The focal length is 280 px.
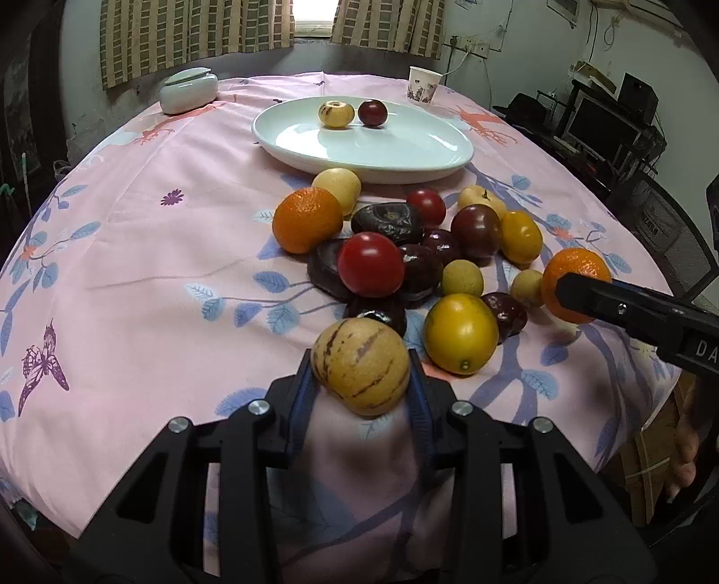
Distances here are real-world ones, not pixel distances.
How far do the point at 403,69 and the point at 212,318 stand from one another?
1.341 m

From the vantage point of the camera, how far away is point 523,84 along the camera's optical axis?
1016 mm

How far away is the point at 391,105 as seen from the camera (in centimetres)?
35.7

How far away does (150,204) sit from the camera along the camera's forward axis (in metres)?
0.201

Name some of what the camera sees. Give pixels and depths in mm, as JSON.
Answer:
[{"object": "small yellow fruit", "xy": [336, 115], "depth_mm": 298}, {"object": "red tomato", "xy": [370, 265], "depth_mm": 121}, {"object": "pink flowered cloth", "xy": [135, 270], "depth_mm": 151}, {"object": "striped yellow fruit", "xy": [360, 355], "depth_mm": 93}, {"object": "white oval plate", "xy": [404, 169], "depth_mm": 205}, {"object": "lidded white jar", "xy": [189, 90], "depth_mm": 375}]

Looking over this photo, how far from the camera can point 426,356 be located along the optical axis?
0.135 metres

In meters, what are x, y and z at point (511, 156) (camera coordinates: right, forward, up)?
(0.242, 0.360, 0.207)

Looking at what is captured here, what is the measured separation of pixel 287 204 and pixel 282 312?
0.206 ft

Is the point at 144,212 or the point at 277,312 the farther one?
the point at 144,212

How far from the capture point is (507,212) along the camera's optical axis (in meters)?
0.203

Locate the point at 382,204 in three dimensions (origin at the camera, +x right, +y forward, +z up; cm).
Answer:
(1.6, 18.8, 5.6)

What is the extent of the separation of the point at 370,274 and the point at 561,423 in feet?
0.409

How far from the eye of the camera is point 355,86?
542 millimetres

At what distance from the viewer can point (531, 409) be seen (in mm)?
104

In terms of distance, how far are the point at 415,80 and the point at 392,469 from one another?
0.626 metres

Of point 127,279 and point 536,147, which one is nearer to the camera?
point 127,279

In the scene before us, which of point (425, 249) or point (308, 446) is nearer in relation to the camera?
point (308, 446)

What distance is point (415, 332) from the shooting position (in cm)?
14.8
